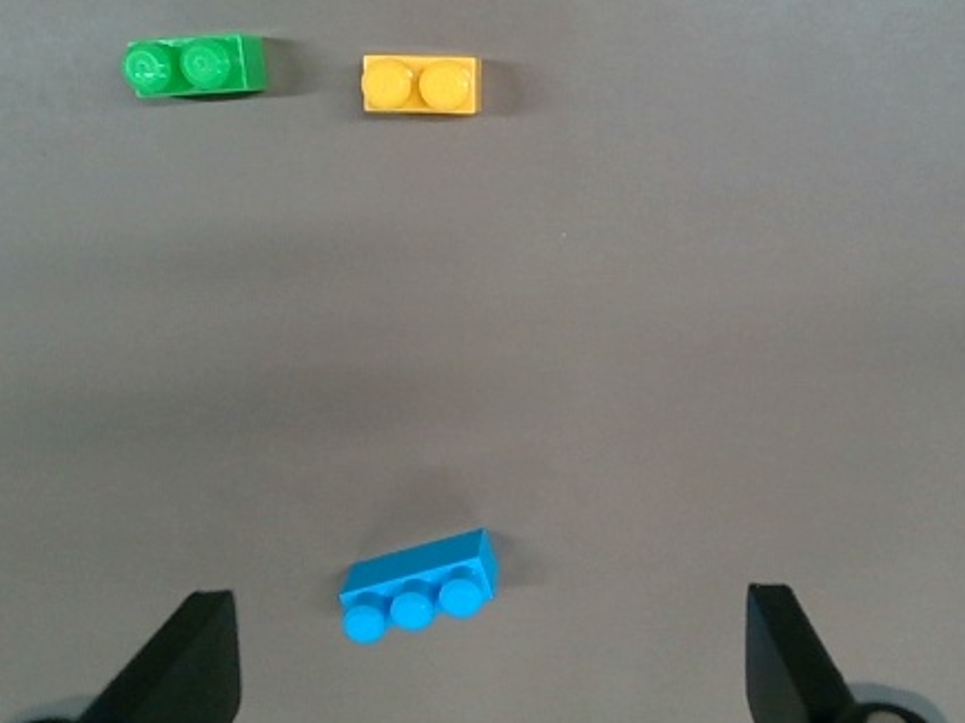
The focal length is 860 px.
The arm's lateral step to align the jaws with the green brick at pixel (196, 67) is 7.1 inches to the left.
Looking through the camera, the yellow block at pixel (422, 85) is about 18.5 inches away.
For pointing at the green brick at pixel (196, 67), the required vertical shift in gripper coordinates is up.
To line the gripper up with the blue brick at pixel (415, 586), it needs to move 3.0 inches to the left.
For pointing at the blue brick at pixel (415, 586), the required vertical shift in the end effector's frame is down.
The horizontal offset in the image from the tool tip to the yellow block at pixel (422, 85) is 2.4 inches to the left.
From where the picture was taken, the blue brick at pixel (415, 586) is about 21.6 inches away.
